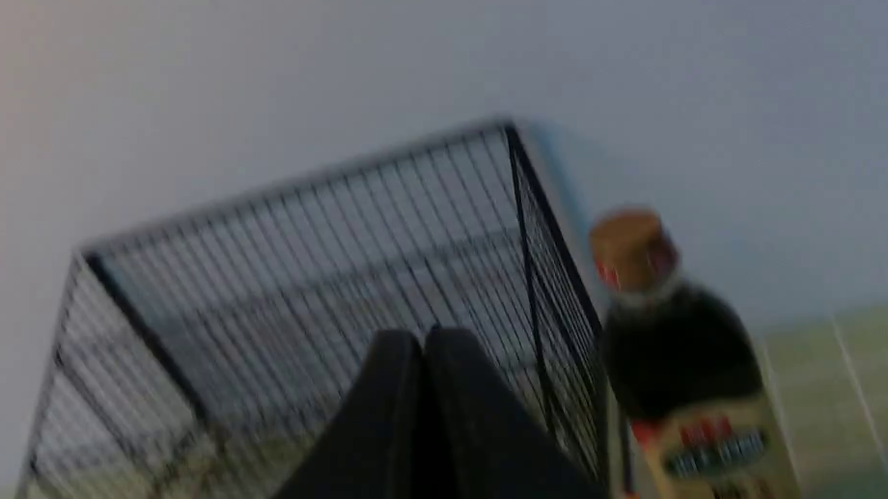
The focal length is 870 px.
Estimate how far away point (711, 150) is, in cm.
57.5
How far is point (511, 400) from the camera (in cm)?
9.4
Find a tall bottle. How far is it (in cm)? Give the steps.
Position in the image: (675, 364)
Edge pixels: (610, 390), (751, 339)
Size in pixels = sqrt((751 - 610)^2 + (390 - 339)^2) = 150 px
Actual size ≈ 6.7 cm
Depth = focal length * actual size / size in pixels = 870 * 6.7 / 150 = 38.9 cm
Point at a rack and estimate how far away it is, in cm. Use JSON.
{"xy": [339, 259], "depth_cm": 66.4}
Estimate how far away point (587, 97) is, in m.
0.57
